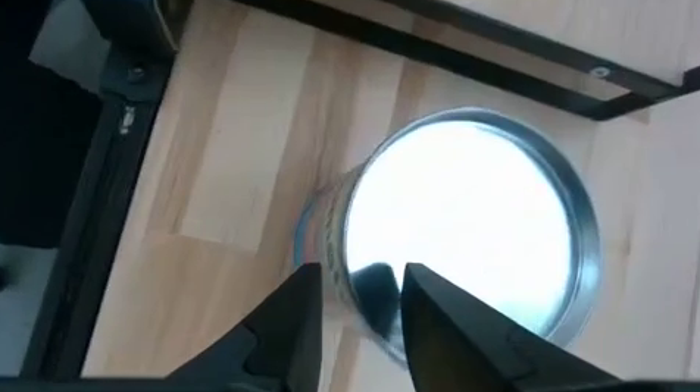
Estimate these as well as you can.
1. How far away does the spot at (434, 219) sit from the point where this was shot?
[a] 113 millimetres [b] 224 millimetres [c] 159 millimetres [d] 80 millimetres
a
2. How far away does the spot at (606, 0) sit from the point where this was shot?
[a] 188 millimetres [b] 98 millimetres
a
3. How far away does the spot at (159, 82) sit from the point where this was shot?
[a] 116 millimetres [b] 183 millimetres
b
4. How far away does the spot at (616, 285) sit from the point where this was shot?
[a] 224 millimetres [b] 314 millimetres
a
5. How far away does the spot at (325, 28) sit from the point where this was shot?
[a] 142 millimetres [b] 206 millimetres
b
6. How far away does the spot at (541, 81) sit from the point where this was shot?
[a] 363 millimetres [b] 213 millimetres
b
